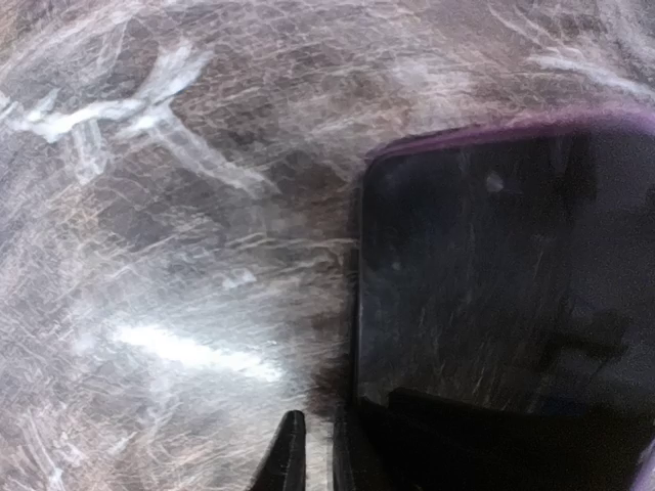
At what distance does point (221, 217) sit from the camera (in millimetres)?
98

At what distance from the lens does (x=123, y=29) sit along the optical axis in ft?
0.31

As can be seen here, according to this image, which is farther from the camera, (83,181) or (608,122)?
(83,181)

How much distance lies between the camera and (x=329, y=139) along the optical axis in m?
0.09

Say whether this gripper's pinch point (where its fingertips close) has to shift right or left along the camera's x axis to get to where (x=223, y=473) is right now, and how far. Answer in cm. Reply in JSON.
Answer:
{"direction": "left", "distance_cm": 3.7}

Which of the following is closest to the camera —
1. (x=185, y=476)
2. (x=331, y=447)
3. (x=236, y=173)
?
(x=331, y=447)

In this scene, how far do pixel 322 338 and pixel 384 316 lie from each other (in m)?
0.02

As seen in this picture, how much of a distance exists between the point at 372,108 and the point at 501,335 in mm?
71

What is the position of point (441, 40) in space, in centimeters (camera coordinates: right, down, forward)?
(3.4, -5.6, 8.1)

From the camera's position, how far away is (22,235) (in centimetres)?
11.4

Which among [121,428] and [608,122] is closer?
[608,122]

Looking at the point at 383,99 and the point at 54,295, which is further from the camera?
the point at 54,295

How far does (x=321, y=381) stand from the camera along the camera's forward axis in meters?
0.10

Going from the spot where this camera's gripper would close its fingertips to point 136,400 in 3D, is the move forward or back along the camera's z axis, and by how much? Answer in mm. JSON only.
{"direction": "forward", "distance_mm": 22}

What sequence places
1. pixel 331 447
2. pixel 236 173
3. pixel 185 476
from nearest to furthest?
1. pixel 331 447
2. pixel 236 173
3. pixel 185 476

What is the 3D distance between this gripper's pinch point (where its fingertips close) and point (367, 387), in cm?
1.8

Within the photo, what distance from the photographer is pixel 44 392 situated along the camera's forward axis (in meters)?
0.13

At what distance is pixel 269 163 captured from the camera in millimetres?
93

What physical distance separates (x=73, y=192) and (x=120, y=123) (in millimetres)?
33

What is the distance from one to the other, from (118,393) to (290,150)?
0.374 ft

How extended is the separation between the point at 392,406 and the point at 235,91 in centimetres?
10.0

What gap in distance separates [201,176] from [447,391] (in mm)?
96

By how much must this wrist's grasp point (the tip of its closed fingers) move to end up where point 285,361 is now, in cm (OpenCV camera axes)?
(-1.0, -1.7, 0.8)

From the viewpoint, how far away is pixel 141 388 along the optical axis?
0.11 m

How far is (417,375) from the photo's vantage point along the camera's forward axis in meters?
0.09

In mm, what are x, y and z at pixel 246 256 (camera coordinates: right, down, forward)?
(-20, 3, 99)

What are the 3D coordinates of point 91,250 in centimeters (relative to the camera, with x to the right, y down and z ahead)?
(-8.1, 0.1, 10.8)
